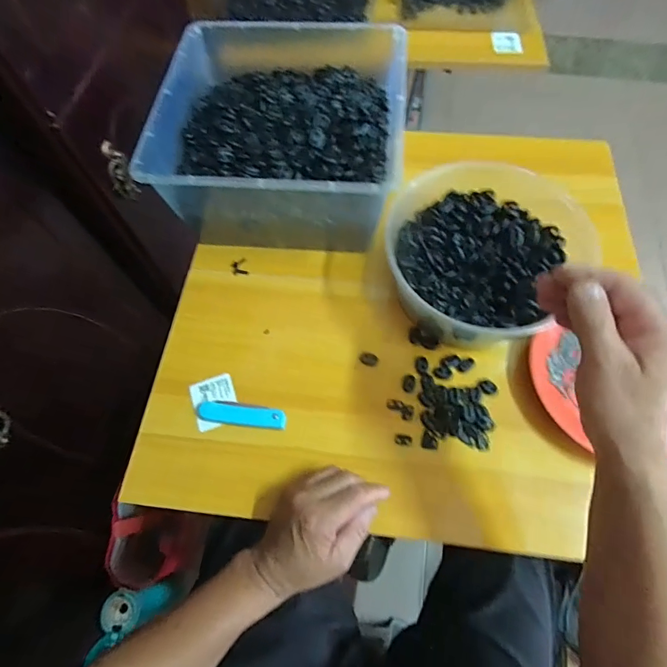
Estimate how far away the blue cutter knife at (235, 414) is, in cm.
46.8
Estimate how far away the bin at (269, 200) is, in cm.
55.8
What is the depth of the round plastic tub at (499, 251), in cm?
49.6
